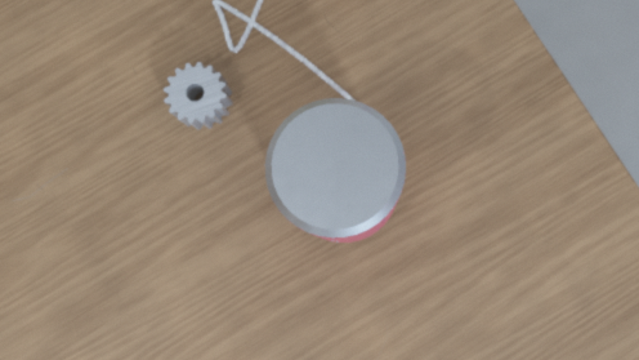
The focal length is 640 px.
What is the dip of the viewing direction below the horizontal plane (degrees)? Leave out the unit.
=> 82
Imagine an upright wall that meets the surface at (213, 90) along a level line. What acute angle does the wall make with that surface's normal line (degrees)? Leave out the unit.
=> 0
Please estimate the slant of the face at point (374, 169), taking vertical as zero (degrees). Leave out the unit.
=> 90
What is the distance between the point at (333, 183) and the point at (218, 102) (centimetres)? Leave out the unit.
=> 14
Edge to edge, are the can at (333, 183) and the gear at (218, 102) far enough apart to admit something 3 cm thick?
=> yes
